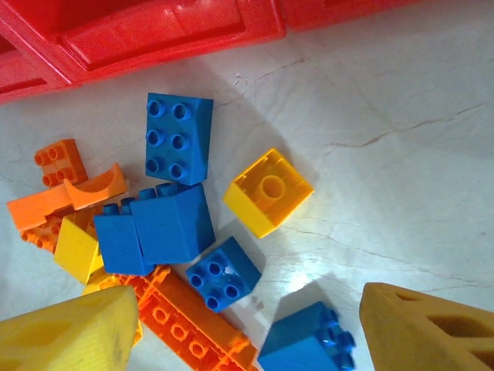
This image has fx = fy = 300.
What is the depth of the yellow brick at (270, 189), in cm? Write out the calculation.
Real size ≈ 3.9 cm
Opposite edges: (239, 219), (293, 168)
Apparent size = √((293 - 239)² + (219 - 168)²) = 74 px
Depth = focal length · real size / apparent size = 300 · 3.9 / 74 = 15.8 cm
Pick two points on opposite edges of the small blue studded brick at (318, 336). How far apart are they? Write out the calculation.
Real size ≈ 4.7 cm
Opposite edges: (268, 336), (351, 336)
Apparent size = 351 - 268 = 83 px
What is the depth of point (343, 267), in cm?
16.9
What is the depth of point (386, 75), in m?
0.142
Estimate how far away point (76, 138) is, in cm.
22.0
